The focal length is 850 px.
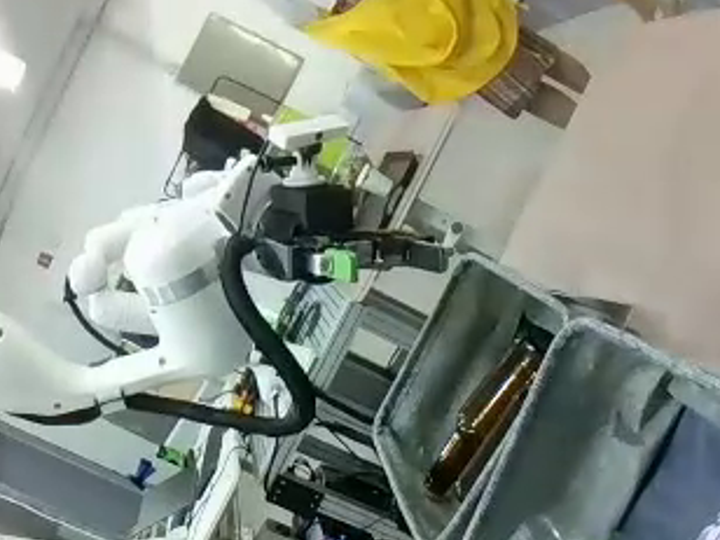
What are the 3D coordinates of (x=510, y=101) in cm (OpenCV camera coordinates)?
(44.7, -50.1, 245.5)

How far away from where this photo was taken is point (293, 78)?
19.646 feet

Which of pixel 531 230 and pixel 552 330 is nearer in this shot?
pixel 552 330

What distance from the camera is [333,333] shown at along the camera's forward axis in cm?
232.3

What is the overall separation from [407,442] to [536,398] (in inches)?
13.47

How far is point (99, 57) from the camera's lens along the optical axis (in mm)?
5560

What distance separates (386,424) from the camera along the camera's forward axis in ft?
2.932

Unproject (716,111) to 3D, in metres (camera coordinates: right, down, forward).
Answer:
(0.314, -0.145, 0.698)

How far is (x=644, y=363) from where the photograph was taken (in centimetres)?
55.8

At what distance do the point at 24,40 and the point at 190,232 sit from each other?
4320 mm

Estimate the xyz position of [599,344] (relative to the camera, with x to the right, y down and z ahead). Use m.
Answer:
(0.159, 0.048, 0.545)

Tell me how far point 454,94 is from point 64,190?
3783mm

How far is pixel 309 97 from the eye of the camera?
6008 mm

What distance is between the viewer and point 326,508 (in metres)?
2.453

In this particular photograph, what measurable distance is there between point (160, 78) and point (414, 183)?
3.897 m

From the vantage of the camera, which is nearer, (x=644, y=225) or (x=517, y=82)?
(x=644, y=225)

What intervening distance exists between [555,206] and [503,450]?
441mm

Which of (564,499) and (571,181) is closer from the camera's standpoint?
(564,499)

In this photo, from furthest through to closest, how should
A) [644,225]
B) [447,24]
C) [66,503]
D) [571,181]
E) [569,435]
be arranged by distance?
[66,503] > [447,24] > [571,181] > [644,225] > [569,435]

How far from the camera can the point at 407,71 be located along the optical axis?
2.462 meters

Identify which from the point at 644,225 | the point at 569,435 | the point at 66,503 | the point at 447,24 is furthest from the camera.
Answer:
the point at 66,503

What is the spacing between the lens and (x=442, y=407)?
0.884 m

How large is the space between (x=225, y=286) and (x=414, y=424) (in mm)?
256
